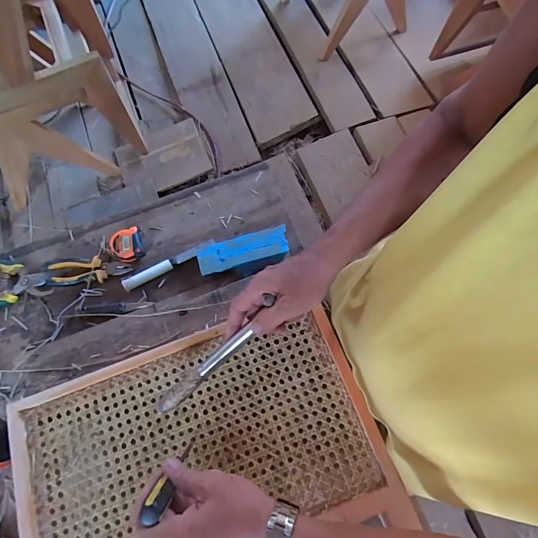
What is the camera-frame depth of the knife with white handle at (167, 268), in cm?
68.7
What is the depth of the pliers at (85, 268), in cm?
67.8
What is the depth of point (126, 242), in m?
0.672
